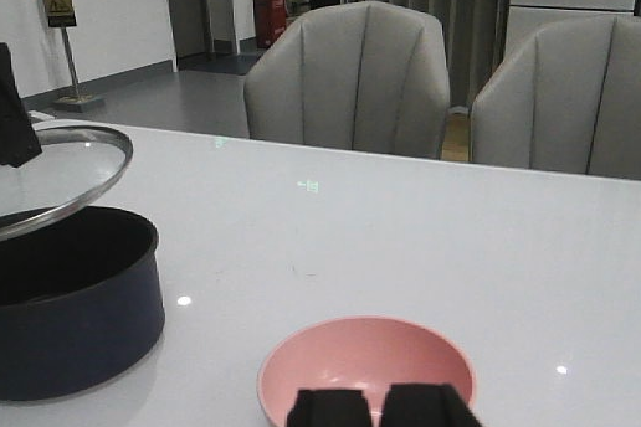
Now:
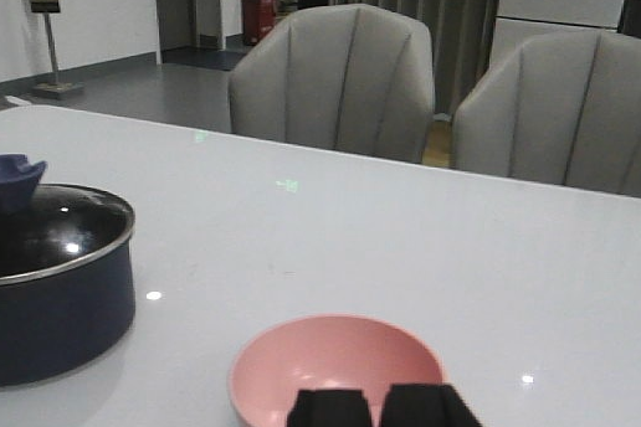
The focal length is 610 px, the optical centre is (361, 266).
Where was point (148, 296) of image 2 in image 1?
[179, 301]
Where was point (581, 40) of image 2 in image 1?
[597, 25]
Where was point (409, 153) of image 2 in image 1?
[427, 149]
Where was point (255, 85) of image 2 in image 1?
[270, 88]
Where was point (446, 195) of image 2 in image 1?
[467, 190]
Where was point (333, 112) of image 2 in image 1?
[349, 111]
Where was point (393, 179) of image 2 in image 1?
[412, 176]
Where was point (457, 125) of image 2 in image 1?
[475, 118]
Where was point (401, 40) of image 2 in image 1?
[414, 35]
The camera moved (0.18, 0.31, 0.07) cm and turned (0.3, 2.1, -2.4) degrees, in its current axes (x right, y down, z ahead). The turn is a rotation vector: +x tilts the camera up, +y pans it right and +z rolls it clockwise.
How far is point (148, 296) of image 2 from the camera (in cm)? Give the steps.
In image 1: (179, 301)
Lens distortion: small
With the camera's turn undone = (179, 301) rotated by (-0.3, -2.1, 2.4) degrees = (153, 296)
Shift in x = 153 - 148 = 5 px, too small to triangulate
Depth by eye ~ 55.6 cm
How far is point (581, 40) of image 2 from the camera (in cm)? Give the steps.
In image 1: (597, 25)
Lens distortion: small
With the camera's turn undone = (597, 25) rotated by (-0.3, -2.1, 2.4) degrees = (581, 41)
Shift in y = 41 - 40 = 1 px, too small to triangulate
Depth by eye ~ 124.5 cm
